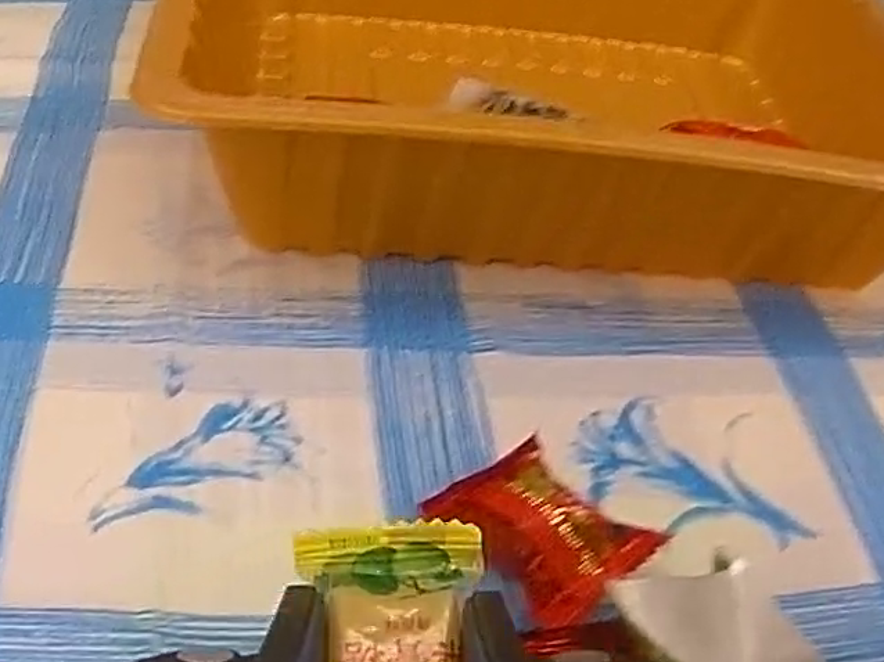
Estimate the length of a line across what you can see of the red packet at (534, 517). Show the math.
Actual size ≈ 3.8 cm
Endpoints: (482, 469), (607, 585)
Size in the image = √((607 − 482)² + (585 − 469)²) = 171 px
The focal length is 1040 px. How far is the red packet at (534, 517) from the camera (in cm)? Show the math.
Depth = focal length × actual size ÷ size in the image = 1040 × 3.8 ÷ 171 = 23.1 cm
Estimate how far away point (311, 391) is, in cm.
26.5
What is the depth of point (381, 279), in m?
0.302
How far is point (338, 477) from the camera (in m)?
0.244
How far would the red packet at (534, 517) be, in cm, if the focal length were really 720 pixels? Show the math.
Depth = focal length × actual size ÷ size in the image = 720 × 3.8 ÷ 171 = 16.0 cm
